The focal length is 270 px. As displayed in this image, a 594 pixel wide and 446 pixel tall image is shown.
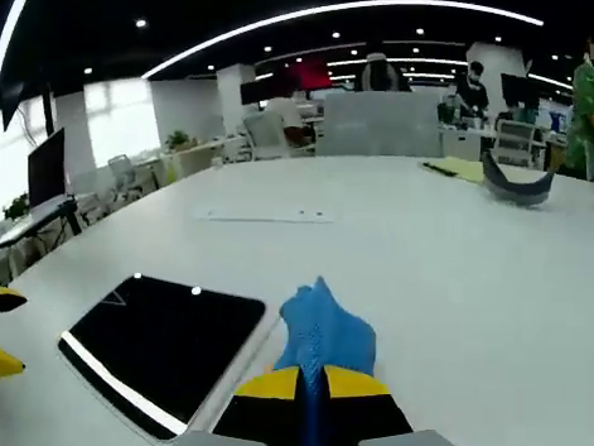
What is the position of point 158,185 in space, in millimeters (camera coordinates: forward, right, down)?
(3958, -2294, -673)

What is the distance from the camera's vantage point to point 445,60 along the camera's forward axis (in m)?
4.62

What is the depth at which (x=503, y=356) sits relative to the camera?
13.9 cm

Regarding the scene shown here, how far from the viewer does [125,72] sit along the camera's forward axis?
12.744ft

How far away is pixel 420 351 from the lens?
0.551 feet

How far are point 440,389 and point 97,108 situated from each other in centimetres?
558.0

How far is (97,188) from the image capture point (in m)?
3.72

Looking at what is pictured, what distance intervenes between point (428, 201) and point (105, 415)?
553 mm

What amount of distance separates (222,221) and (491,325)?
452mm

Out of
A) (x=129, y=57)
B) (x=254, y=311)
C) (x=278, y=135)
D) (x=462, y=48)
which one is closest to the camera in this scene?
(x=254, y=311)

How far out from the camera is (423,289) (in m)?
0.23

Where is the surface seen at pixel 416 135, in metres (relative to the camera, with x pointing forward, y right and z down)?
(0.892, 0.447, -0.337)

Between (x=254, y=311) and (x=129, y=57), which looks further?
(x=129, y=57)

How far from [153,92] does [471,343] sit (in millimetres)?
6241

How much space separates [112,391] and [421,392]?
24.1 centimetres

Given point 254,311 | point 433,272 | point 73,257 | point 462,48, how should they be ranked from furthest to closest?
1. point 462,48
2. point 73,257
3. point 433,272
4. point 254,311

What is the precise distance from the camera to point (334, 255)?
320 millimetres

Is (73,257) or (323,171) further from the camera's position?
(323,171)

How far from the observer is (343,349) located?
11.6 centimetres

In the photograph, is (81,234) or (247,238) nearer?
(247,238)

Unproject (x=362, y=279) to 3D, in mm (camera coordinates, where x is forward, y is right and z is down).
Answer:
(267, 69, 59)

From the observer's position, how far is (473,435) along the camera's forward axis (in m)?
0.09

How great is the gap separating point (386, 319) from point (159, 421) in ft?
0.66
